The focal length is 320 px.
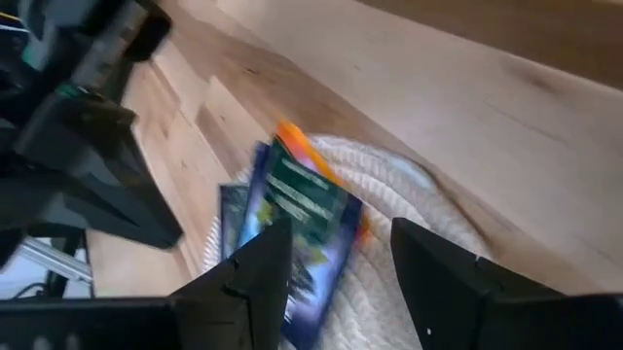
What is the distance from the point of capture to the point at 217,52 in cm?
25.3

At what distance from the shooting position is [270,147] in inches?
5.90

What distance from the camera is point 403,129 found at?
13.0 centimetres

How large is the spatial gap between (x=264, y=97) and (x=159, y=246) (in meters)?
0.106

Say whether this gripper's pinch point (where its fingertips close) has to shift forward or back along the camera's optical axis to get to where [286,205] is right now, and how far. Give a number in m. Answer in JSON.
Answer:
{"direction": "forward", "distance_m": 0.029}

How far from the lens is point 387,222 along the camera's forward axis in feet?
0.401

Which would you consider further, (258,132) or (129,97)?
(129,97)

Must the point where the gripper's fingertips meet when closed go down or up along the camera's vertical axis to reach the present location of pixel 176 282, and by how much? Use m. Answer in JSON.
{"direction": "down", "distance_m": 0.070}

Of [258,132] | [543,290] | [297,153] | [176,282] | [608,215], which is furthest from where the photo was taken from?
[176,282]

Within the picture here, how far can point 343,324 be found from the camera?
13.1 centimetres

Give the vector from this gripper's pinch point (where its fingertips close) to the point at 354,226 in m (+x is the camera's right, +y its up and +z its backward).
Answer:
(0.004, 0.000, -0.009)

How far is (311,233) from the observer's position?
129 millimetres

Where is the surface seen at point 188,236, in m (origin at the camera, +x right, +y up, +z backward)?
(-0.102, -0.049, -0.252)

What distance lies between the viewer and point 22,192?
13.7 centimetres

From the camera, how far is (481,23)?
4.40 inches

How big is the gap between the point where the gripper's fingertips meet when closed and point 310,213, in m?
0.024

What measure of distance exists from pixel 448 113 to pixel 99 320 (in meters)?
0.117

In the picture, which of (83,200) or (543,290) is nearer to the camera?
(543,290)

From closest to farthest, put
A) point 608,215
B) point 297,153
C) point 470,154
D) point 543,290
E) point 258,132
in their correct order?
point 543,290 → point 608,215 → point 470,154 → point 297,153 → point 258,132

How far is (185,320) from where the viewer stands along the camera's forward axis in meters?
0.036

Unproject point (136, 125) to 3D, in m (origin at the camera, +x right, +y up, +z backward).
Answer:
(-0.217, 0.060, -0.380)

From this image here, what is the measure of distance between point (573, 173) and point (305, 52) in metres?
0.138

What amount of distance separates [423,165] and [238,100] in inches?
5.83

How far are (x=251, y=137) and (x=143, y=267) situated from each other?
20.6cm

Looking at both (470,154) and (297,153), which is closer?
(470,154)

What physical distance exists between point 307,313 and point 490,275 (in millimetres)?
87

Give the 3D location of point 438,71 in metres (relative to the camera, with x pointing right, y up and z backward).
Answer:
(0.047, 0.040, -0.122)
